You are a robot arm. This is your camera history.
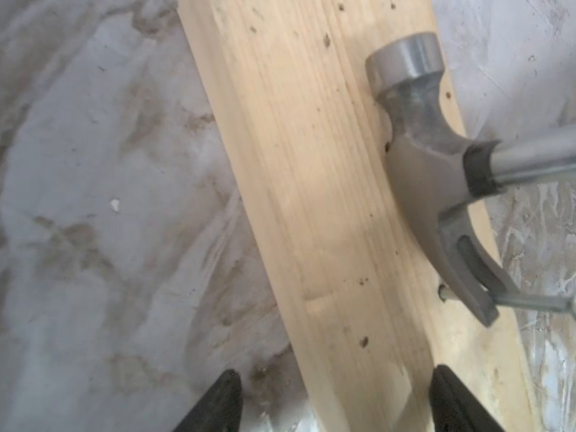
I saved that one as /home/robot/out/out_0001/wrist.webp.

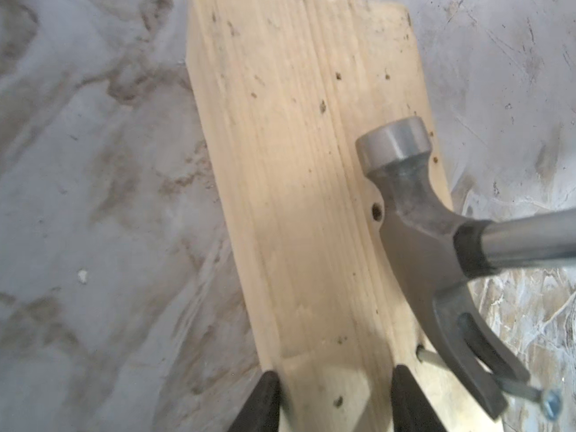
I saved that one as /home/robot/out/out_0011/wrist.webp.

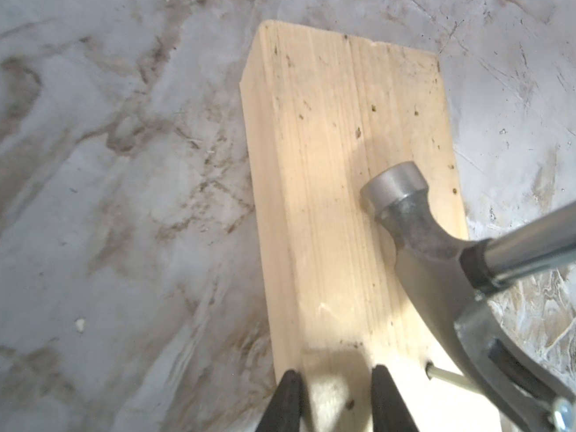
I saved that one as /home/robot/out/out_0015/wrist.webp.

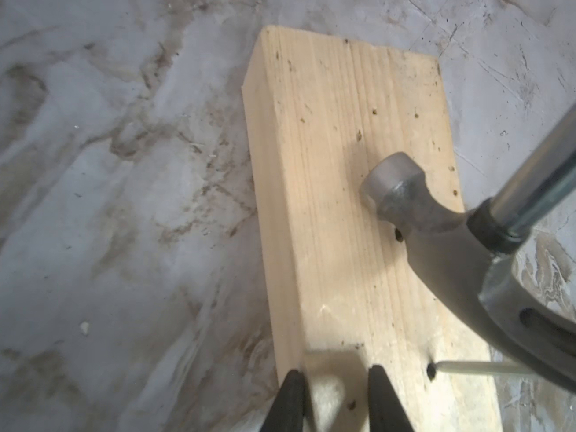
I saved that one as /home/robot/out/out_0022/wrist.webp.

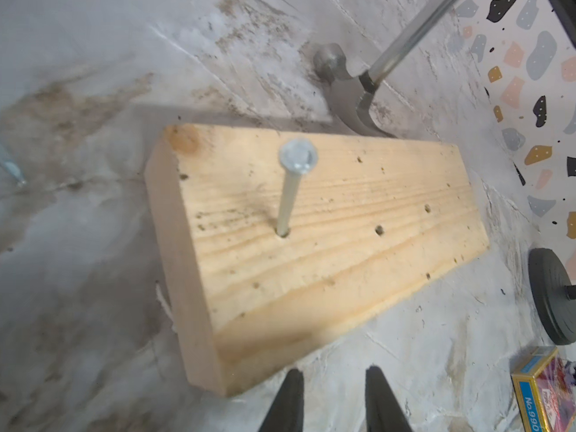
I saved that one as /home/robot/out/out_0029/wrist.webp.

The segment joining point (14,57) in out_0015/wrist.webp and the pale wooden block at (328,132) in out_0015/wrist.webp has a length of 4.1 inches.
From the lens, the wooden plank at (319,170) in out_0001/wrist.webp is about 3.4 inches away.
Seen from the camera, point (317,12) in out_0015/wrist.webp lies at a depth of 5.9 inches.
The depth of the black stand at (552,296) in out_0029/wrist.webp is 12.0 inches.
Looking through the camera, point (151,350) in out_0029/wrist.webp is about 4.5 inches away.
